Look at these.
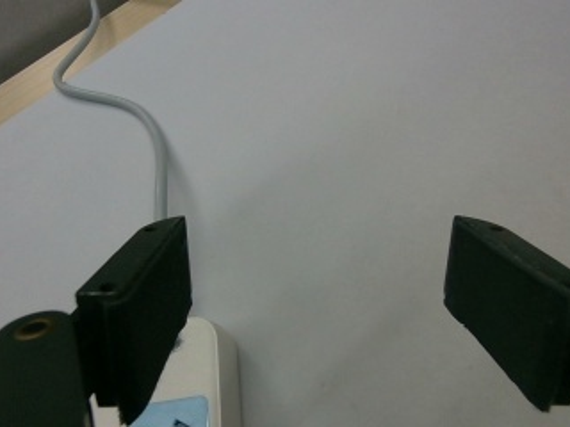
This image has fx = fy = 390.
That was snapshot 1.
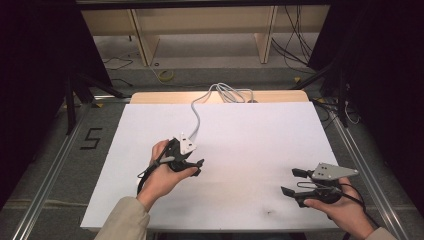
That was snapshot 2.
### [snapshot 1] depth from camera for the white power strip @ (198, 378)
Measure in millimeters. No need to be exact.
159 mm

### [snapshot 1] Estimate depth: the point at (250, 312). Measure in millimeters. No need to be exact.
198 mm

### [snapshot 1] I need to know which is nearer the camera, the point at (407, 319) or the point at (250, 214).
the point at (407, 319)

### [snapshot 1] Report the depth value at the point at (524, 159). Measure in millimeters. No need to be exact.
209 mm

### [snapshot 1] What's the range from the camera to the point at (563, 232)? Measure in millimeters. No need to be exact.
186 mm

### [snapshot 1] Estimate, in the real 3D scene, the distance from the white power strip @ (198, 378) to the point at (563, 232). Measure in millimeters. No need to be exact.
183 mm

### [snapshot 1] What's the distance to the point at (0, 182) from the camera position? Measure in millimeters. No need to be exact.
284 mm

